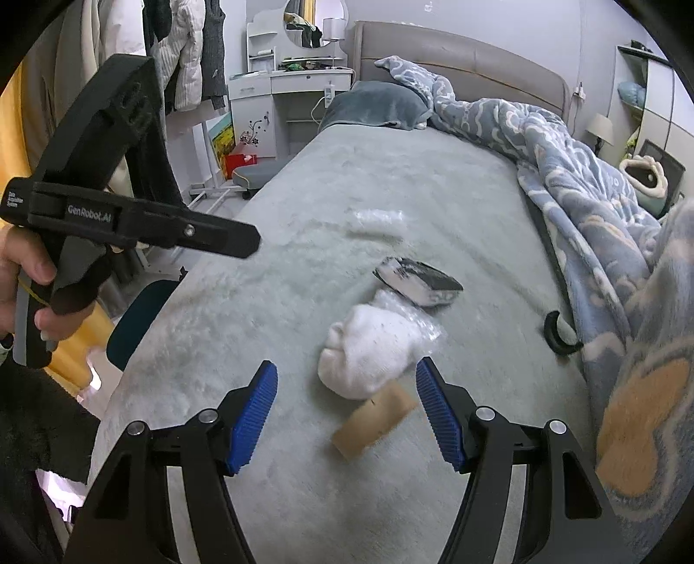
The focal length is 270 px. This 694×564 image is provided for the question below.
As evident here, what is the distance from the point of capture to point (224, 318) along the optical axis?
21.8 centimetres

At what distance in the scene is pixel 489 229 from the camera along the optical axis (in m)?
0.34

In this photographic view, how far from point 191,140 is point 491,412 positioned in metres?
1.57

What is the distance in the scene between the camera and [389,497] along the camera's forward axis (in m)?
0.12

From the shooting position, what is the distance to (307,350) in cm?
20.0

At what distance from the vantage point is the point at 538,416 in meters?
0.15

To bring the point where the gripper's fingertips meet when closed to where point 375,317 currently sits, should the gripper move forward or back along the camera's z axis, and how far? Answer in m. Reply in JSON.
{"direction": "forward", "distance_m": 0.027}

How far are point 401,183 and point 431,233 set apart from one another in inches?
6.34

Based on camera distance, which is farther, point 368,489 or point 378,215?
point 378,215

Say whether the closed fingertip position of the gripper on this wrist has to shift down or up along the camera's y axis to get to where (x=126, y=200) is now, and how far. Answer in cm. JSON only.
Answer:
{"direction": "up", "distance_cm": 6.9}

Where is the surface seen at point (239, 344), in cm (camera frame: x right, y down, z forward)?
(-8.6, 4.2, 20.1)

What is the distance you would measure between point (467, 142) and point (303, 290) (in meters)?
0.89

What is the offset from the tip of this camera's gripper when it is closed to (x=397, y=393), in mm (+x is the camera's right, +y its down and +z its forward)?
(26, 17, 3)

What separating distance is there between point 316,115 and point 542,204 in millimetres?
1667

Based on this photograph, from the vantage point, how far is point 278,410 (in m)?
0.17

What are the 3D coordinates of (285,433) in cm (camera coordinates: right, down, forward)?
(-4.0, 9.1, 15.3)

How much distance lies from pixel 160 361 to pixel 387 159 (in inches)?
21.58

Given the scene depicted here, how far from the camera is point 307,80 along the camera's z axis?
3.868ft

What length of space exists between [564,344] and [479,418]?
0.695 feet

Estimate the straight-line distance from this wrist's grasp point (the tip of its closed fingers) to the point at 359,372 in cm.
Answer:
1.6

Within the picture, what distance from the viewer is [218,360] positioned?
18.8 cm

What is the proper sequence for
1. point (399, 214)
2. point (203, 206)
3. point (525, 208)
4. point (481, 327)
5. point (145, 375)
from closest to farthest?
point (145, 375) → point (481, 327) → point (399, 214) → point (525, 208) → point (203, 206)

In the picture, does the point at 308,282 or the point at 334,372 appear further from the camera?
the point at 308,282

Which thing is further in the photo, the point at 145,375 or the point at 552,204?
the point at 552,204

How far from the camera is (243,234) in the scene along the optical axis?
0.410ft

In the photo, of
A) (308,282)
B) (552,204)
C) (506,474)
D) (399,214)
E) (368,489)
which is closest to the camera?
(506,474)

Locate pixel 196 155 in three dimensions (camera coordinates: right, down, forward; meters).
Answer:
(-0.810, -0.744, 1.140)
